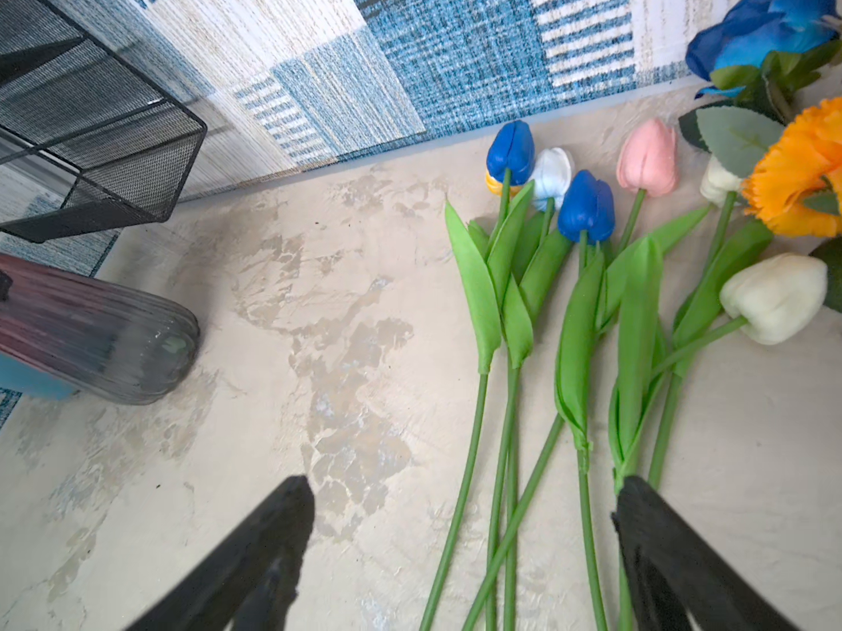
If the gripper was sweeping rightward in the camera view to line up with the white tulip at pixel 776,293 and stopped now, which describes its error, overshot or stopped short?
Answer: Stopped short
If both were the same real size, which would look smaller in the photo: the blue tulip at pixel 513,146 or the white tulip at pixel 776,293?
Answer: The blue tulip
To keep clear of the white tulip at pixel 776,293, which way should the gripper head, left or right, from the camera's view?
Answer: Left
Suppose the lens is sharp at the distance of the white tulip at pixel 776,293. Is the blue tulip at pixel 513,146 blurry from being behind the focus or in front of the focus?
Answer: Behind the focus
